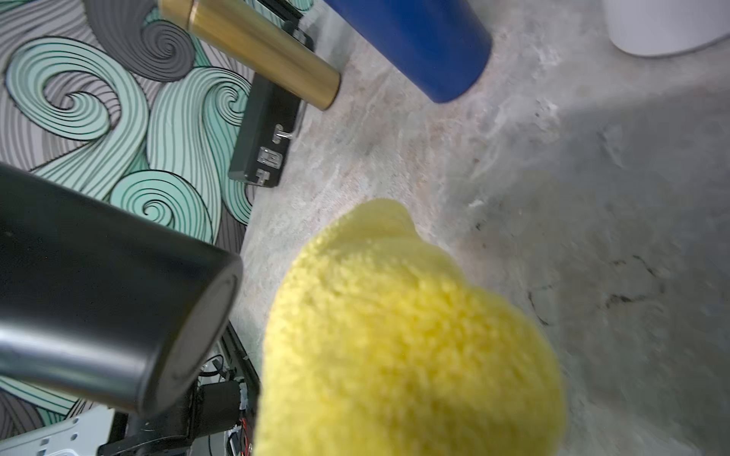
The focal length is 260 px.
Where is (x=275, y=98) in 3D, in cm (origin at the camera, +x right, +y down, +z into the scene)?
(-18.7, -23.1, 50.0)

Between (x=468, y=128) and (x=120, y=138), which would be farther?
(x=120, y=138)

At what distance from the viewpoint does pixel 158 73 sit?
0.551 m

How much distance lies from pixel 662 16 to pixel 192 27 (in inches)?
16.43

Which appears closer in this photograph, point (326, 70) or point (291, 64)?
point (291, 64)

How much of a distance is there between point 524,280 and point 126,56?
0.774m

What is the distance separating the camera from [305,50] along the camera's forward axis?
0.372m

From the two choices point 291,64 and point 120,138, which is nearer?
point 291,64

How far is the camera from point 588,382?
0.129 metres

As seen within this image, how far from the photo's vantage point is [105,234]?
0.091 m

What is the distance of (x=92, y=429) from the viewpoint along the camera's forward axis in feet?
0.996

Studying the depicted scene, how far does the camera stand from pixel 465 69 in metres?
0.207

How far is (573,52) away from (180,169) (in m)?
0.715

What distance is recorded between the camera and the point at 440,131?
236 millimetres

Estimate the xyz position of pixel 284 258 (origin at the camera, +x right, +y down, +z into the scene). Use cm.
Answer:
(-14.6, 5.2, 43.0)

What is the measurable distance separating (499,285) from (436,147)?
0.411 ft

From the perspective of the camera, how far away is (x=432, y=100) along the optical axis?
0.245 m

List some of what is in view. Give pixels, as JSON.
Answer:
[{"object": "yellow cloth", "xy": [395, 335]}]
